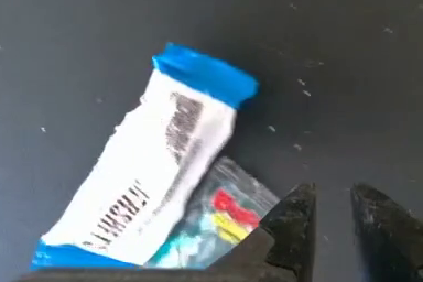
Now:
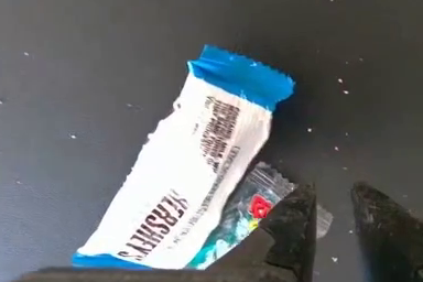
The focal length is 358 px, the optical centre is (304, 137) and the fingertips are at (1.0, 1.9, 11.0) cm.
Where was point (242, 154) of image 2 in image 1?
[206, 149]
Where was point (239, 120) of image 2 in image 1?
[202, 115]
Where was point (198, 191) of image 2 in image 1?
[162, 183]
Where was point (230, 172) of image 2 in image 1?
[194, 165]
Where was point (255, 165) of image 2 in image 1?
[218, 160]
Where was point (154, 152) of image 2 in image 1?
[121, 144]
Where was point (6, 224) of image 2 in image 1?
out of view
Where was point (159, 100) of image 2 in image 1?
[124, 95]
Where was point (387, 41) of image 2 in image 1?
[345, 47]
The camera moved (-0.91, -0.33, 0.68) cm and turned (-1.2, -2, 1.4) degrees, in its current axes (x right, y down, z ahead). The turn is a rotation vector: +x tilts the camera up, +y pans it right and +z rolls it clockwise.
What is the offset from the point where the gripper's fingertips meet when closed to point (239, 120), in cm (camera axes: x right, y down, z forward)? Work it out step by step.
Match in image 1: (202, 115)
Lens distortion: small
Without the rotation = (202, 115) rotated by (1.2, 2, -1.4) degrees = (215, 110)
Shift in x = 215 − 239 = -24 px
Pixels from centre = 215 − 304 = -89 px
Depth = (focal length × move right − pixels from centre × move ahead) / shift = (358 × (-0.91) − (-89) × 0.68) / (-24) = (-325.78 − (-60.52)) / (-24) = -265.26 / (-24) = 11.1 cm
Right of the camera = (x − centre x) × depth / focal length = (239 − 304) × 11.1 / 358 = -2.0 cm
Down from the camera = (y − centre y) × depth / focal length = (120 − 137) × 11.1 / 358 = -0.5 cm
From the fingertips = (right, down, depth) − fingertips = (-2.0, -0.5, 11.1) − (1.0, 1.9, 11.0) = (-3.0, -2.4, 0.1) cm
Between the fingers? no
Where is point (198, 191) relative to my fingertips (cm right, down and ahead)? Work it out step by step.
Match in image 1: (162, 183)
Lens distortion: small
Without the rotation = (162, 183) rotated by (1.2, 2, -1.4) degrees = (178, 178)
Shift in x = 178 − 198 = -20 px
Pixels from centre = 178 − 304 = -126 px
Depth = (focal length × move right − pixels from centre × move ahead) / shift = (358 × (-0.91) − (-126) × 0.68) / (-20) = (-325.78 − (-85.68)) / (-20) = -240.1 / (-20) = 12.0 cm
Right of the camera = (x − centre x) × depth / focal length = (198 − 304) × 12.0 / 358 = -3.6 cm
Down from the camera = (y − centre y) × depth / focal length = (191 − 137) × 12.0 / 358 = 1.8 cm
From the fingertips = (right, down, depth) − fingertips = (-3.6, 1.8, 12.0) − (1.0, 1.9, 11.0) = (-4.6, -0.1, 1.0) cm
Between the fingers? maybe
